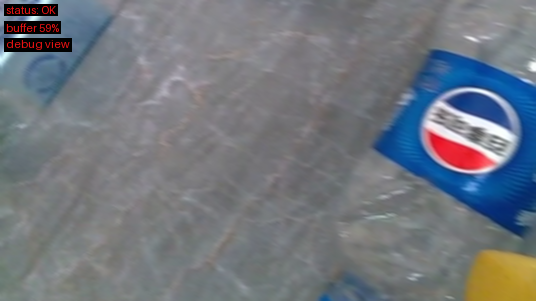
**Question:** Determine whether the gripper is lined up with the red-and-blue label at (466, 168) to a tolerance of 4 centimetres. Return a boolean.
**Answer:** False

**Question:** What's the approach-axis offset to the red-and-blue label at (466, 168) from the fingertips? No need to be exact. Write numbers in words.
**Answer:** Six centimetres

